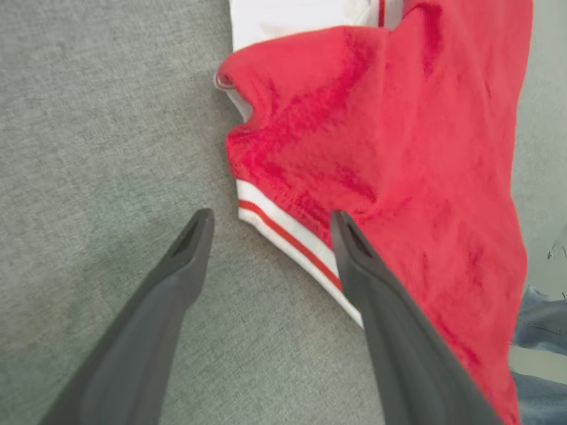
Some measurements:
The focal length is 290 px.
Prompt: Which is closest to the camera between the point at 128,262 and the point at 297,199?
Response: Looking at the point at 128,262 and the point at 297,199, what sits nearer the lens is the point at 128,262.

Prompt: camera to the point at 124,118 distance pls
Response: The scene depth at the point at 124,118 is 0.112 metres.

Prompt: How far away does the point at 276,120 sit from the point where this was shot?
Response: From where the picture was taken, the point at 276,120 is about 0.122 metres away.

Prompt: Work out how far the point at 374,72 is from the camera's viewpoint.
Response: The distance from the camera to the point at 374,72 is 0.127 metres.

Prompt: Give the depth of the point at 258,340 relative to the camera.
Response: The camera's distance to the point at 258,340 comes out to 0.137 metres.

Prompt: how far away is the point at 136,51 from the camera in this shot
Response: The point at 136,51 lies at roughly 0.117 metres from the camera.

